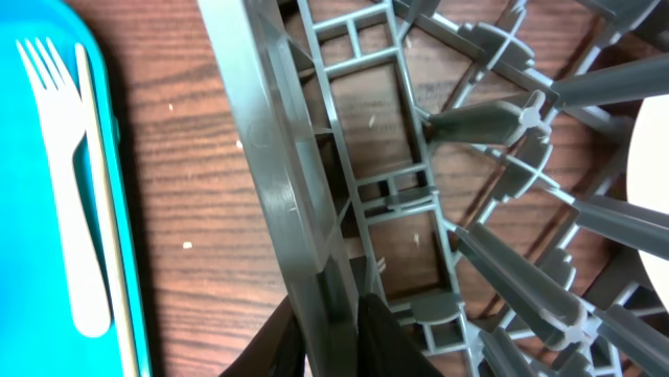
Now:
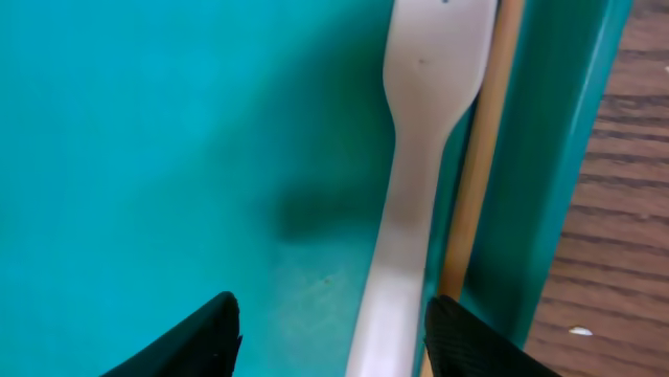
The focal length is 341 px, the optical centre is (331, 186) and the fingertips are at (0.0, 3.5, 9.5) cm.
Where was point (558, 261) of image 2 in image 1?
[164, 208]
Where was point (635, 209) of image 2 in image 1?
[184, 174]
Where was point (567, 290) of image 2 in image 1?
[174, 224]
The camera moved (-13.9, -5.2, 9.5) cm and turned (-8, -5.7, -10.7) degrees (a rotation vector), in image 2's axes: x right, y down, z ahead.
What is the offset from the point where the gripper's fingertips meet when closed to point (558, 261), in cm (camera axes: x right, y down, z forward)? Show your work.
In image 1: (164, 208)
Lens distortion: small
With the camera's turn undone = (164, 208) rotated by (8, 5.7, 10.7) degrees = (206, 133)
Shift in x = 206 - 558 = -352 px
Pixels from centre = 206 - 331 = -125 px
Depth = (focal length * move right - pixels from centre * move ahead) / shift = (341 * (-13.9) - (-125) * 9.5) / (-352) = (-4739.9 - (-1187.5)) / (-352) = -3552.4 / (-352) = 10.1 cm
Right of the camera = (x - centre x) * depth / focal length = (558 - 331) * 10.1 / 341 = 6.7 cm
Down from the camera = (y - centre y) * depth / focal length = (261 - 186) * 10.1 / 341 = 2.2 cm
From the fingertips = (right, down, depth) - fingertips = (6.7, 2.2, 10.1) - (0.0, 3.5, 9.5) = (6.7, -1.3, 0.6) cm
Between the fingers? no
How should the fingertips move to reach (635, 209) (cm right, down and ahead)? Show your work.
In image 1: (184, 174)
Lens distortion: small
With the camera's turn undone = (184, 174) rotated by (8, 5.7, 10.7) degrees = (229, 104)
Shift in x = 229 - 635 = -406 px
Pixels from centre = 229 - 331 = -102 px
Depth = (focal length * move right - pixels from centre * move ahead) / shift = (341 * (-13.9) - (-102) * 9.5) / (-406) = (-4739.9 - (-969)) / (-406) = -3770.9 / (-406) = 9.3 cm
Right of the camera = (x - centre x) * depth / focal length = (635 - 331) * 9.3 / 341 = 8.3 cm
Down from the camera = (y - centre y) * depth / focal length = (209 - 186) * 9.3 / 341 = 0.6 cm
From the fingertips = (right, down, depth) - fingertips = (8.3, 0.6, 9.3) - (0.0, 3.5, 9.5) = (8.3, -2.9, -0.2) cm
Between the fingers? no
